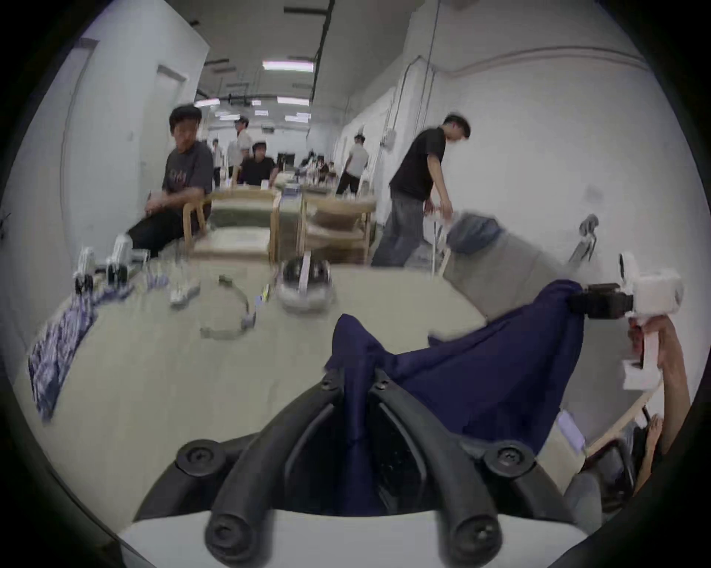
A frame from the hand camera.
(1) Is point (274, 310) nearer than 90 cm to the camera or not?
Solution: yes
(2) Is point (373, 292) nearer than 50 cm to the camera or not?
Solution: no
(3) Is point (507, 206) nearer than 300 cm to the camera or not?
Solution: yes
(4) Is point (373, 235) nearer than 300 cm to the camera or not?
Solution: yes
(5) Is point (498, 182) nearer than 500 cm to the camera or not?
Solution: yes
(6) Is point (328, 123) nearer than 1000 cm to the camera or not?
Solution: yes
